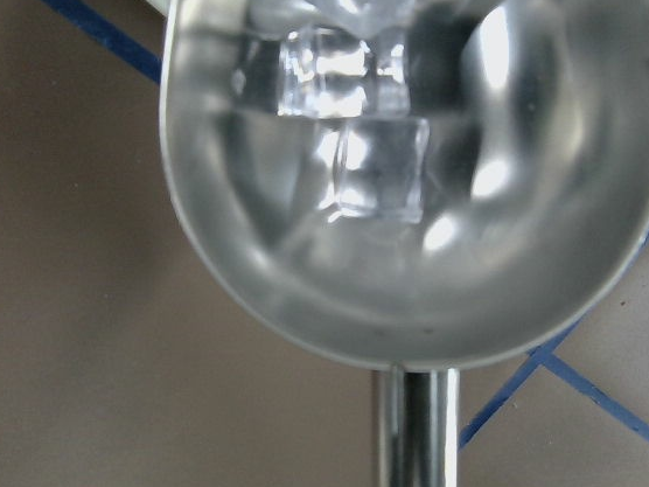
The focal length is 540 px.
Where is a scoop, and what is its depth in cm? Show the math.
Location: (417, 182)
Endpoints: (196, 247), (636, 247)
Size in the image = 636 - 196 = 440 px
True size ~ 9.2 cm
Depth = focal length * true size / size in the image = 540 * 9.2 / 440 = 11.3 cm
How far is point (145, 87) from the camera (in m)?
0.237
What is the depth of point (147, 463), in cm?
30.5
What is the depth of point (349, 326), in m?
0.108
